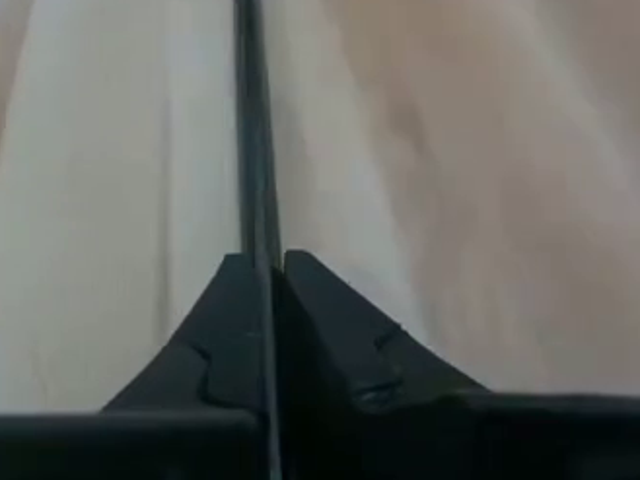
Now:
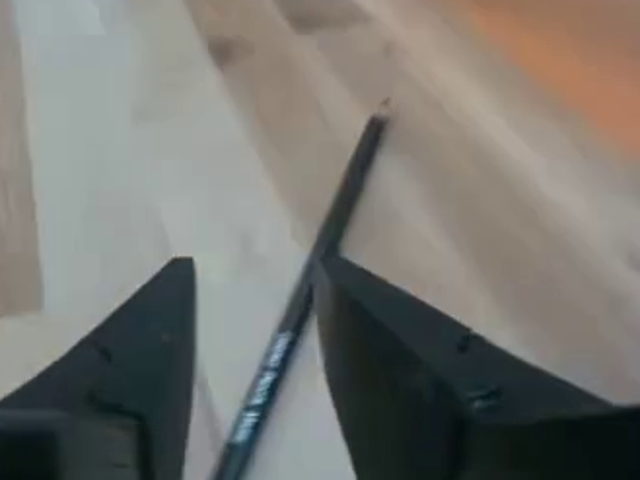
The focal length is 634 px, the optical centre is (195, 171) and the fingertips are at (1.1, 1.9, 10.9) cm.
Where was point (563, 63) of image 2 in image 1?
out of view
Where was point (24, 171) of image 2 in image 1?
[21, 16]
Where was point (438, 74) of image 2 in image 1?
out of view
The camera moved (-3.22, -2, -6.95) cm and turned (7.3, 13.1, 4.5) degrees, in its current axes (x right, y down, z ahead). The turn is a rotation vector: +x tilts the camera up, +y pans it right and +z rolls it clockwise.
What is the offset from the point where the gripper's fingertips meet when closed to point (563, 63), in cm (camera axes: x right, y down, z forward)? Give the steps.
Same point in image 1: out of view, so can't triangulate
Depth ~ 26.2 cm
Right of the camera = (x - centre x) * depth / focal length = (563 - 195) * 26.2 / 634 = 15.2 cm
Down from the camera = (y - centre y) * depth / focal length = (63 - 171) * 26.2 / 634 = -4.5 cm
From the fingertips = (right, down, depth) - fingertips = (15.2, -4.5, 26.2) - (1.1, 1.9, 10.9) = (14.1, -6.4, 15.3) cm
Between the fingers? no
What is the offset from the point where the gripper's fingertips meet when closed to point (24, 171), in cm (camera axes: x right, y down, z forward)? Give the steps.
Same point in image 1: (21, 16)
Lens distortion: small
With the camera's turn undone = (21, 16) rotated by (-7.3, -13.1, -4.5) degrees = (-152, 110)
Parallax in x = -152 - 24 = -176 px
Pixels from centre = -152 - 195 = -347 px
Depth = (focal length * move right - pixels from centre * move ahead) / parallax = (634 * (-3.22) - (-347) * (-6.95)) / (-176) = (-2041.48 - 2411.65) / (-176) = -4453.13 / (-176) = 25.3 cm
Right of the camera = (x - centre x) * depth / focal length = (24 - 195) * 25.3 / 634 = -6.8 cm
Down from the camera = (y - centre y) * depth / focal length = (171 - 171) * 25.3 / 634 = 0.0 cm
From the fingertips = (right, down, depth) - fingertips = (-6.8, 0.0, 25.3) - (1.1, 1.9, 10.9) = (-7.9, -1.9, 14.4) cm
Between the fingers? no
